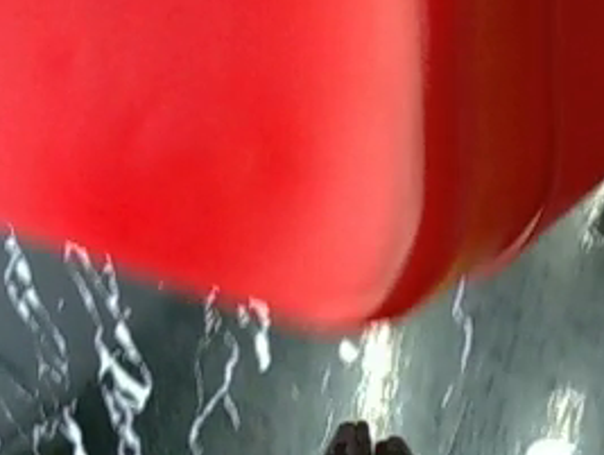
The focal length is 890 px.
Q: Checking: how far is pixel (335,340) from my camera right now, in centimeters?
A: Estimated at 21.6 centimeters.
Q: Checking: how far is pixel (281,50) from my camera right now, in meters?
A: Pixel (281,50) sits about 0.088 meters away.
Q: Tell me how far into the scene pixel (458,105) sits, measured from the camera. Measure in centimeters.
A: Approximately 8.1 centimeters.
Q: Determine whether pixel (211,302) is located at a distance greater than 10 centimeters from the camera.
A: Yes.
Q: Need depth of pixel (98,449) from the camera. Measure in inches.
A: I'd estimate 13.4 inches.
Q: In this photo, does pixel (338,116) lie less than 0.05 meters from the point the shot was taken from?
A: No.
